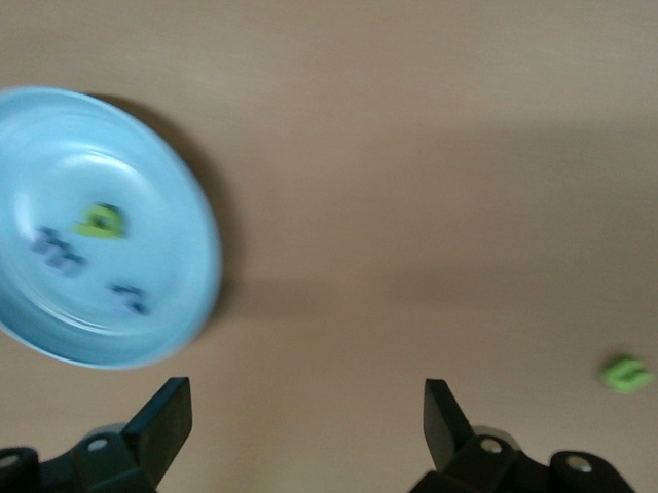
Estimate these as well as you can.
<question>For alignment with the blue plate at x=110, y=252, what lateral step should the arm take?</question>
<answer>Left 15.4 centimetres</answer>
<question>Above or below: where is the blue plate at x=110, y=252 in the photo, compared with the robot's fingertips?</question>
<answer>Above</answer>
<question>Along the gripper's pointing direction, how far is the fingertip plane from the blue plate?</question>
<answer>Approximately 13.4 centimetres</answer>
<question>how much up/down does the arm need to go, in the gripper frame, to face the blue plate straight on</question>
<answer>Up 5.0 centimetres</answer>
